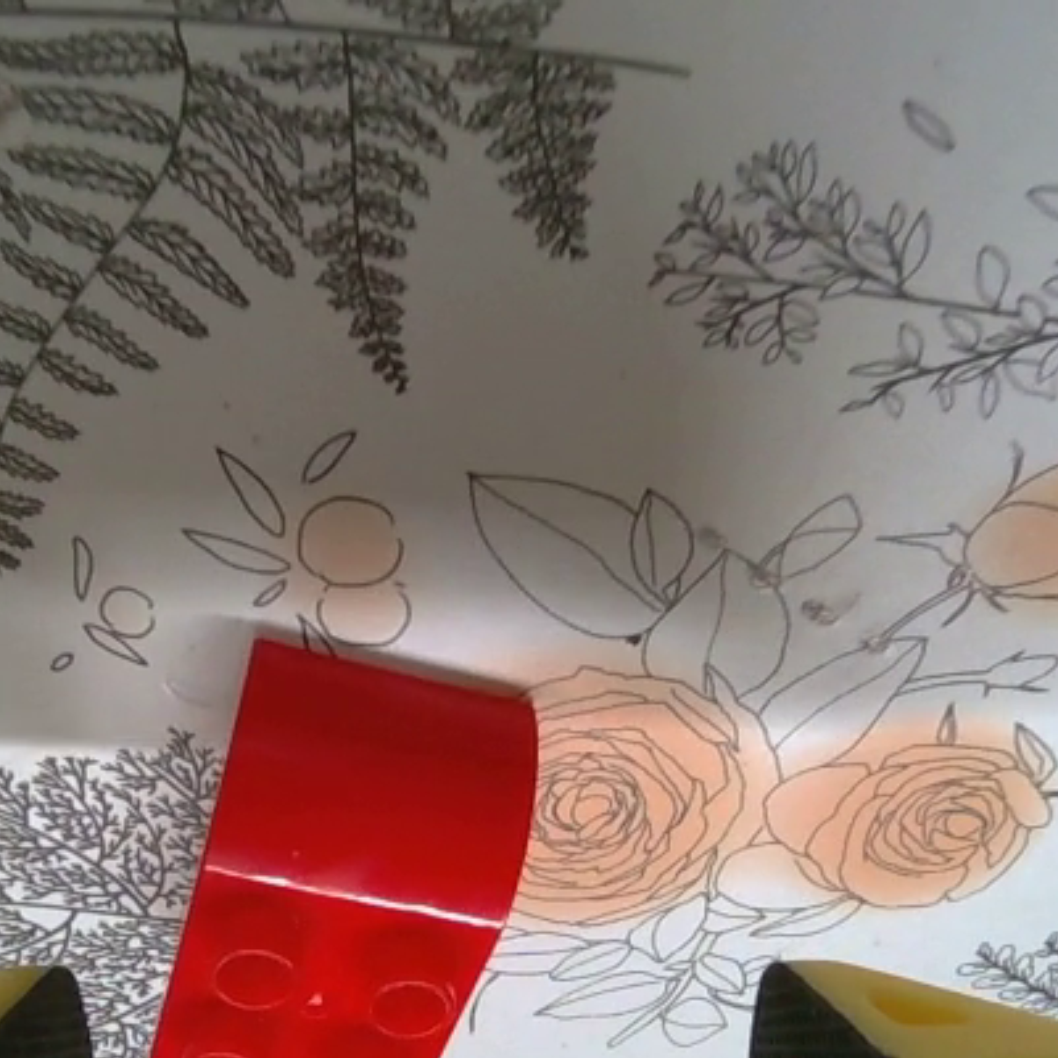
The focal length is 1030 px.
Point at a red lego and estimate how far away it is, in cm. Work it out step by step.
Position in the image: (346, 914)
Edge pixels: (205, 857), (499, 931)
Apparent size = √((499 − 205)² + (931 − 857)²) = 303 px
True size ≈ 3.1 cm
Depth = focal length × true size / apparent size = 1030 × 3.1 / 303 = 10.5 cm
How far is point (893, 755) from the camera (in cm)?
11.8
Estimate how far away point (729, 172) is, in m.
0.09
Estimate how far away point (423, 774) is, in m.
0.10
